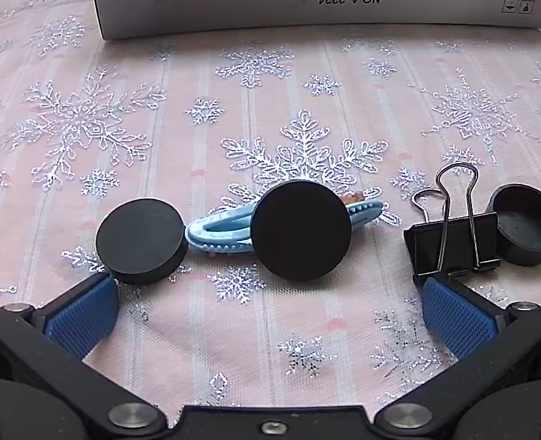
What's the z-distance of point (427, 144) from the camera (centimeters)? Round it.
20 cm
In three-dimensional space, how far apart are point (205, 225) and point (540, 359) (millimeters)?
116 mm
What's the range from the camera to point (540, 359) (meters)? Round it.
0.08 m
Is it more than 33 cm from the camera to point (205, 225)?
Nope
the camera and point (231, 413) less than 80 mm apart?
Yep
